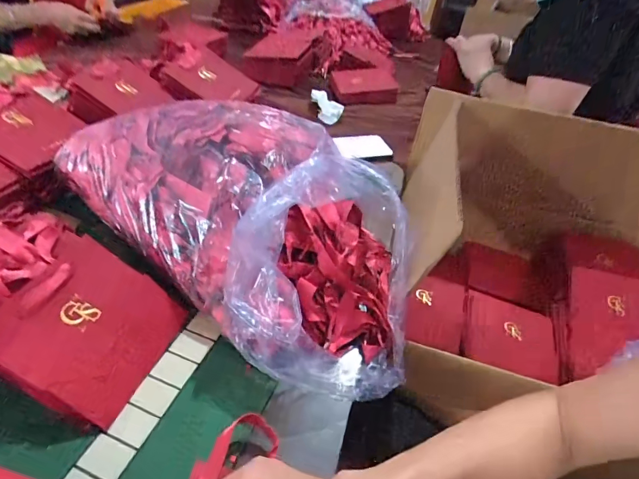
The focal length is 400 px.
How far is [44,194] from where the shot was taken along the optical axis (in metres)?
0.56

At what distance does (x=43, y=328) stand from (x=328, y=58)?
0.96m

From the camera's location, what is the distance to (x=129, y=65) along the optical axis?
71.0 centimetres

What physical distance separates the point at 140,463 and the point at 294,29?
132.8 centimetres

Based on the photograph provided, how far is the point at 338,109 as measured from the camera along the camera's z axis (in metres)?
0.86

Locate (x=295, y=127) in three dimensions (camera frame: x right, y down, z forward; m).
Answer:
(-0.031, -0.149, 0.534)

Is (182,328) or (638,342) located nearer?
(182,328)

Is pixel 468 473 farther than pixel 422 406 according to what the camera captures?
No

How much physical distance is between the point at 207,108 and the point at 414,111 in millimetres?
548

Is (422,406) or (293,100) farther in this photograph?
(293,100)

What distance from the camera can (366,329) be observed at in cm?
45.7

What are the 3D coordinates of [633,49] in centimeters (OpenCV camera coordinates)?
(60.6, -36.7, 77.4)

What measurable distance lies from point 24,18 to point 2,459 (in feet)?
3.78

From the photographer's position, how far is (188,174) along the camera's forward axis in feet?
1.65

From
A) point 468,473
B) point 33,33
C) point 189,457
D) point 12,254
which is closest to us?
point 468,473

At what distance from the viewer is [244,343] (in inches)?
15.45

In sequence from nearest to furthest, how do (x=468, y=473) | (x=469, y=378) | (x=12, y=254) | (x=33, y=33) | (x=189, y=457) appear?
(x=468, y=473) → (x=189, y=457) → (x=12, y=254) → (x=469, y=378) → (x=33, y=33)

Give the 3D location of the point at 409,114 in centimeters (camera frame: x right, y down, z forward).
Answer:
(21.4, -29.8, 95.2)

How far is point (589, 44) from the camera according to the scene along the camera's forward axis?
0.74 m

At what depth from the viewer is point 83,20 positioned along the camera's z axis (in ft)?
3.66

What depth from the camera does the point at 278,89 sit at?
0.94m

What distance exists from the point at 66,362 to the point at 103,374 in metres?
0.04

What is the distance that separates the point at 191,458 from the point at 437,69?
1017 mm
